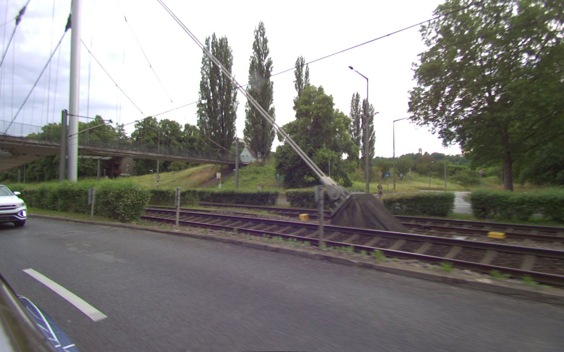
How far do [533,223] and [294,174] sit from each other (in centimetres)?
3227

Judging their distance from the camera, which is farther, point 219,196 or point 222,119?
point 222,119

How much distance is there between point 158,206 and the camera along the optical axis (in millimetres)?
19305

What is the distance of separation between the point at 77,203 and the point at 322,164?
28715 mm

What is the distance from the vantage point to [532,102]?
19.9 metres

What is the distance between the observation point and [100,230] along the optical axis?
948cm

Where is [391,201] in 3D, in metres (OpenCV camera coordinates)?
(5.52, 1.25, 14.27)

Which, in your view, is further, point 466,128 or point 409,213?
point 466,128

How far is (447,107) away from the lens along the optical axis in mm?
23342

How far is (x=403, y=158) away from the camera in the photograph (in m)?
72.3

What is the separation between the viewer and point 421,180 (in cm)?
7123

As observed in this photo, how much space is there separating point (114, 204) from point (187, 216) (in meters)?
3.59

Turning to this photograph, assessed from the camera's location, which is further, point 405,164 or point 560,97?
point 405,164

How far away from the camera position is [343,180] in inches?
1761

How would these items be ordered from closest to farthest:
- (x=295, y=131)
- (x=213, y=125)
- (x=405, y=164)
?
(x=295, y=131) < (x=213, y=125) < (x=405, y=164)

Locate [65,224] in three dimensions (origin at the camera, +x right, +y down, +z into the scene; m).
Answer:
(-7.75, 1.78, 10.73)

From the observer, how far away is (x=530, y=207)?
422 inches

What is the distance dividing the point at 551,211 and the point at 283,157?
32.6 m

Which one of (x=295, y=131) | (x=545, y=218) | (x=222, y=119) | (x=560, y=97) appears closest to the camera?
(x=545, y=218)

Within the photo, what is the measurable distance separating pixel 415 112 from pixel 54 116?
4180 centimetres

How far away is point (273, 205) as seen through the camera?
68.3ft

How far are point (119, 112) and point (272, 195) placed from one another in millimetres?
24445

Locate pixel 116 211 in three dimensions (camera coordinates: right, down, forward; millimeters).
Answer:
(-6431, 1410, 11682)
